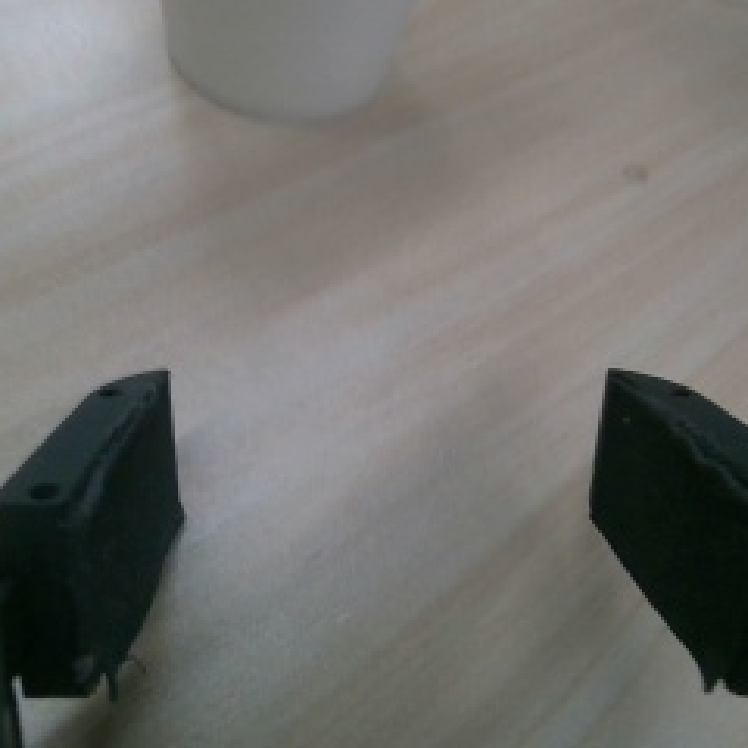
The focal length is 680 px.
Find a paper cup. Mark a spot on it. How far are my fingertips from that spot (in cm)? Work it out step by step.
Where the fingertips would meet: pixel (379, 419), depth ≈ 11.4 cm
Paper cup: pixel (285, 54), depth ≈ 13.7 cm
Ahead = object depth − fingertip depth = 13.7 − 11.4 = 2.3 cm
Right of the fingertips ≈ -1.7 cm
Down from the fingertips ≈ -7.3 cm
Total distance = √(ahead² + right² + down²) = √(2.3² + (-1.7)² + (-7.3)²) = 7.8 cm
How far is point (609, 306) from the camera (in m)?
0.145
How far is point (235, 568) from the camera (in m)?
0.107
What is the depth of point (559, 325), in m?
0.140
